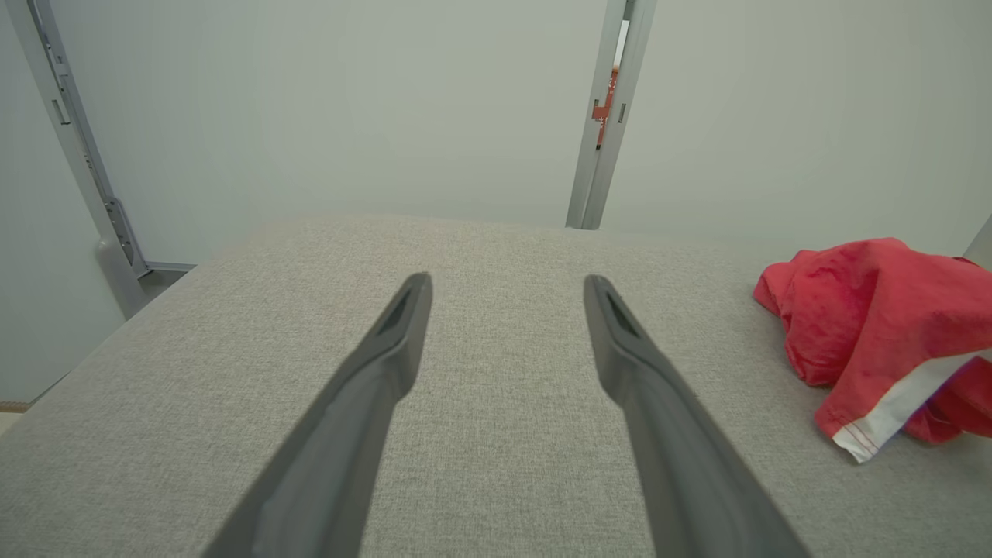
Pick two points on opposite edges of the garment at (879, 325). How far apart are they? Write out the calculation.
True size ≈ 12.7 cm
Endpoints: (865, 240), (897, 431)
Size in pixels = √((897 - 865)² + (431 - 240)²) = 194 px
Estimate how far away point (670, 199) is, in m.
0.807
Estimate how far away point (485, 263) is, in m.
0.391
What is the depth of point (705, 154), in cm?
76.0
